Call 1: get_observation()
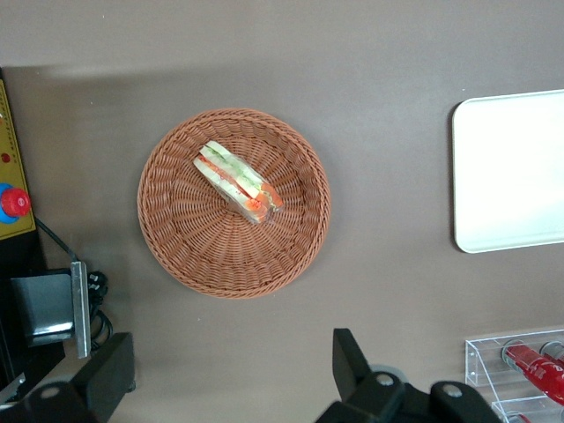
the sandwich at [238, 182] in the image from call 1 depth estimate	18.1 inches
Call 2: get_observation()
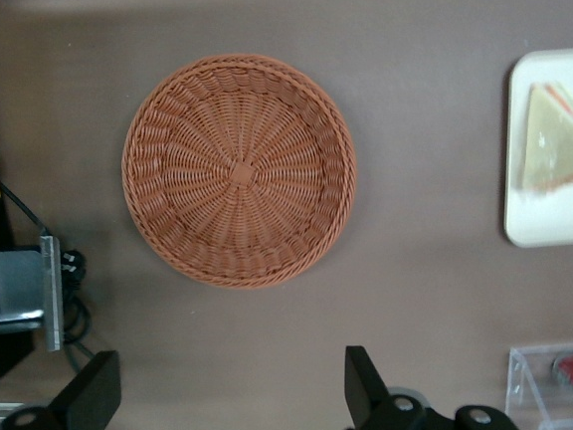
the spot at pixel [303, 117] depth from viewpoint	20.2 inches
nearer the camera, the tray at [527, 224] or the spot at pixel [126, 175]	The spot at pixel [126, 175]
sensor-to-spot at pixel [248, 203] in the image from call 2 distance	21.0 inches
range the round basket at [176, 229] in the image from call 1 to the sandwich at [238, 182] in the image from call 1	6.6 inches
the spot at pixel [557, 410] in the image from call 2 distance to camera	24.6 inches
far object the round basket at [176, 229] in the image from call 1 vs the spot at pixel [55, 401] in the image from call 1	The round basket at [176, 229] in the image from call 1
